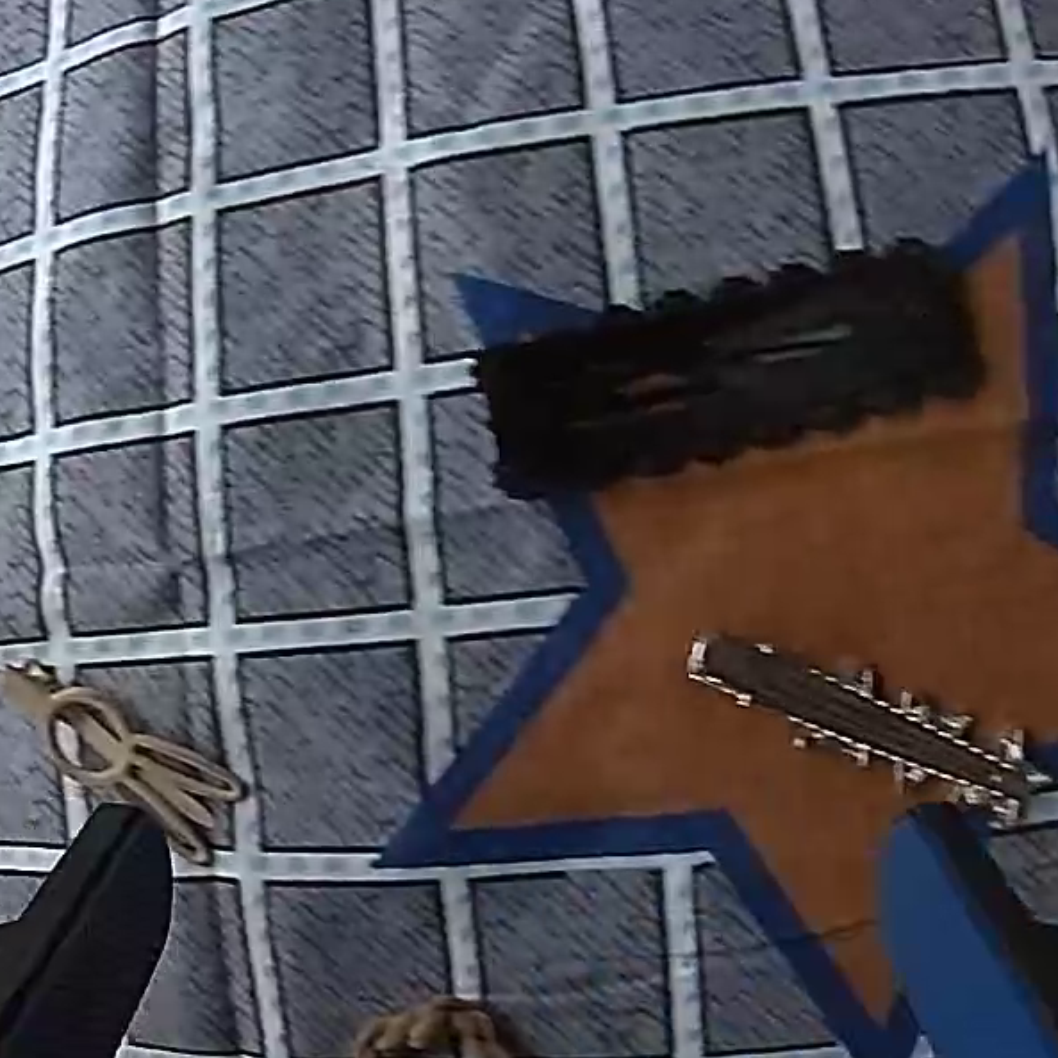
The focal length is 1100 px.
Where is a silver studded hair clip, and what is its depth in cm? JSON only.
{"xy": [841, 714], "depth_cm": 17.4}
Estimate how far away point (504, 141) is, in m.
0.19
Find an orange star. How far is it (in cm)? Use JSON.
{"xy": [910, 545], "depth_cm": 17.5}
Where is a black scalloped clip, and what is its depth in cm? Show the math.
Position in the image: (801, 352)
Opposite edges: (491, 426), (969, 310)
Span in pixels = sqrt((969 - 491)**2 + (426 - 310)**2) = 492 px
Actual span ~ 8.4 cm
Depth = focal length * actual span / span in pixels = 1100 * 8.4 / 492 = 18.8 cm
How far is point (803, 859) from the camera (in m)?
0.18
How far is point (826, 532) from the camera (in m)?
0.18
